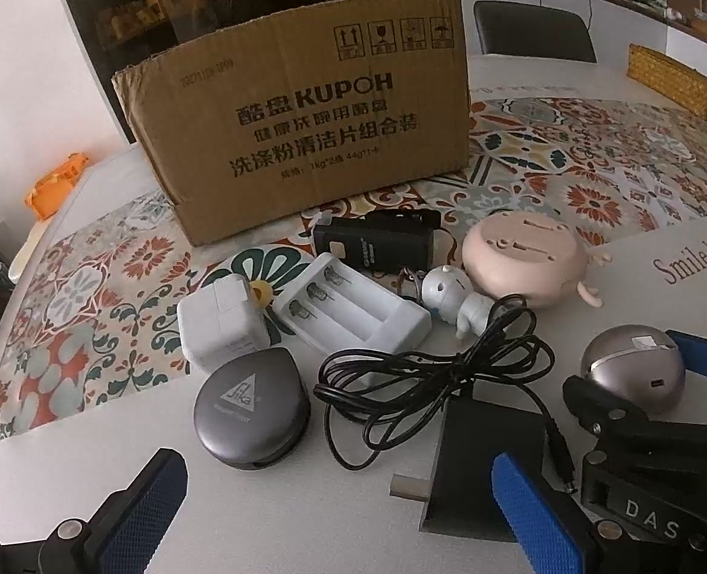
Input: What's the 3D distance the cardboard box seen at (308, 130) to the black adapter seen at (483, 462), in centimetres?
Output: 21.6 centimetres.
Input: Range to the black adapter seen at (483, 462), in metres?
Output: 0.116 metres.
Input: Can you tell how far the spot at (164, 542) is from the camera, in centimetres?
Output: 13.0 centimetres.
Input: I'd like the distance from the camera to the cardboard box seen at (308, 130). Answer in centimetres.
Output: 23.1 centimetres.
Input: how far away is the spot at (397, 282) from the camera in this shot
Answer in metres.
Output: 0.220 metres.
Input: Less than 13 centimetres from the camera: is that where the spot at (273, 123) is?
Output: No.
